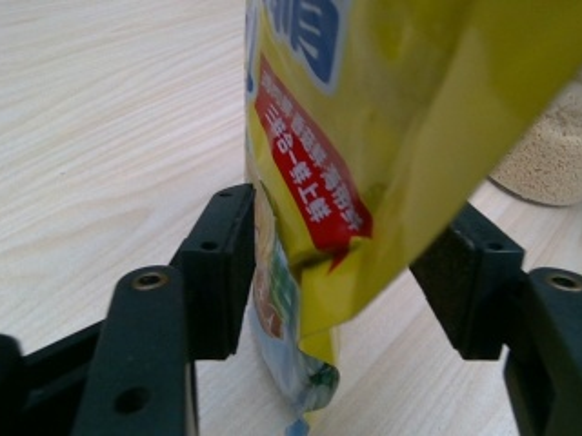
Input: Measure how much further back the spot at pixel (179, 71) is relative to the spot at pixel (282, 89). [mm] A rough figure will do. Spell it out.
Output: Two hundred thirty-four millimetres.
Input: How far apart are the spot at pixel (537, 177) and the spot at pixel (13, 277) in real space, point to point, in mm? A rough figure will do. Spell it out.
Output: Two hundred seventy millimetres.
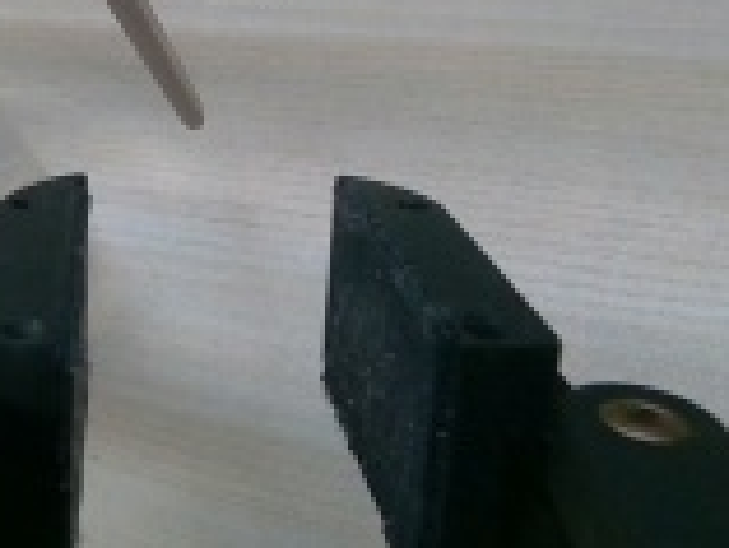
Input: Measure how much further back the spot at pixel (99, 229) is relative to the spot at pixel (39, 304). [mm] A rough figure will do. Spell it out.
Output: One hundred nine millimetres.
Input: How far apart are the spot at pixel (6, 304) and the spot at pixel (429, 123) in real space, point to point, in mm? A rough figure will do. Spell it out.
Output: One hundred twenty-three millimetres.
